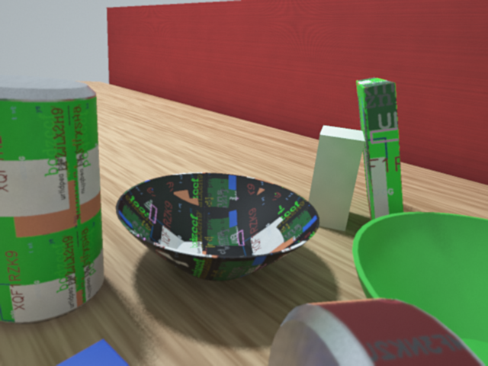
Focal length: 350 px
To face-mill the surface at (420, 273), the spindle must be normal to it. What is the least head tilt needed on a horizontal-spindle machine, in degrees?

43

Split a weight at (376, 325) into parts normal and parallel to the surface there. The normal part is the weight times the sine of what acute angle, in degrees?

83

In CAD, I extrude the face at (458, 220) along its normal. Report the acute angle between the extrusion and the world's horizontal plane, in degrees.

24

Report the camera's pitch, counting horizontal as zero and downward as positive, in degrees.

20

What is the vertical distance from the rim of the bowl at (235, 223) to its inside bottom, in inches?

1.6

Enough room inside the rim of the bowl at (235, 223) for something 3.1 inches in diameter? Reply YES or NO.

YES

